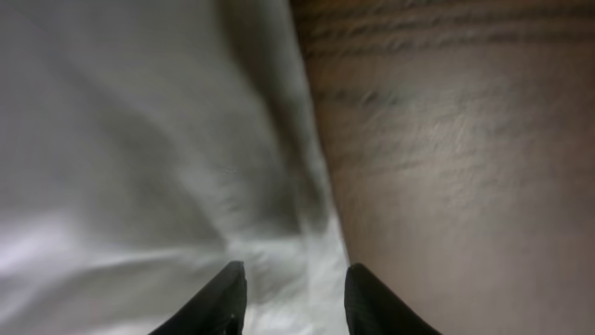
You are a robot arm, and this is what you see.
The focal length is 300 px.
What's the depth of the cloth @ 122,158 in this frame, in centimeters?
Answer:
9.0 centimeters
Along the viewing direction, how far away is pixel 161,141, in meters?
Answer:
0.087 meters
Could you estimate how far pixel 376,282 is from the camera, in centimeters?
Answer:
7.7 centimeters
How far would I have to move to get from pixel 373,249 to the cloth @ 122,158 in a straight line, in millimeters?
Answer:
92 millimeters
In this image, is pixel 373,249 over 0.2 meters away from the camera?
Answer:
No
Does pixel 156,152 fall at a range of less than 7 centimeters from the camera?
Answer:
No
